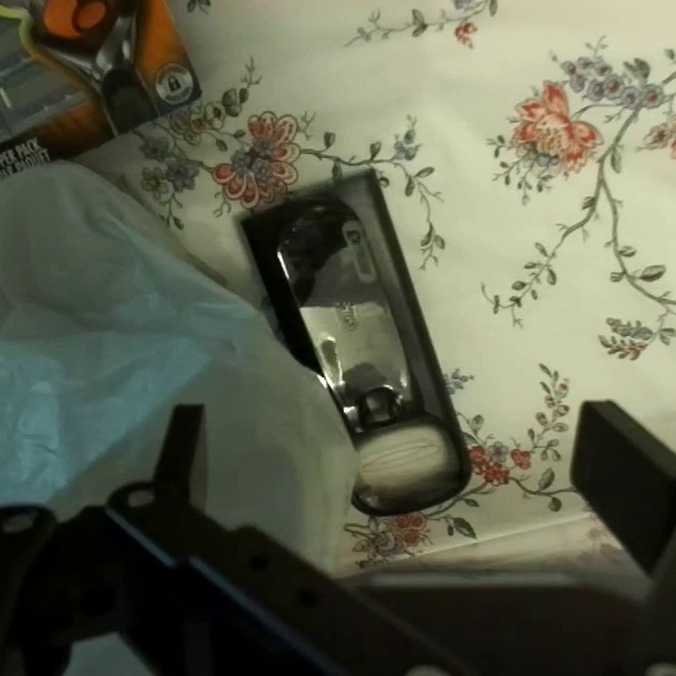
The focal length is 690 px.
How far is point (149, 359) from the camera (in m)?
0.202
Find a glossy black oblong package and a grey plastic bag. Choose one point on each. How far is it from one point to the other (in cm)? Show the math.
Glossy black oblong package: at (321, 240), depth ≈ 28.3 cm
Grey plastic bag: at (41, 327), depth ≈ 24.2 cm
Difference across the image ≈ 10.8 cm
Depth difference = 28.3 - 24.2 = 4.1 cm
Straight-line distance = sqrt(difference across the image^2 + depth difference^2) = sqrt(10.8^2 + 4.1^2) = 11.6 cm
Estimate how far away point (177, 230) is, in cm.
29.2
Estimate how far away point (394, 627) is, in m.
0.076
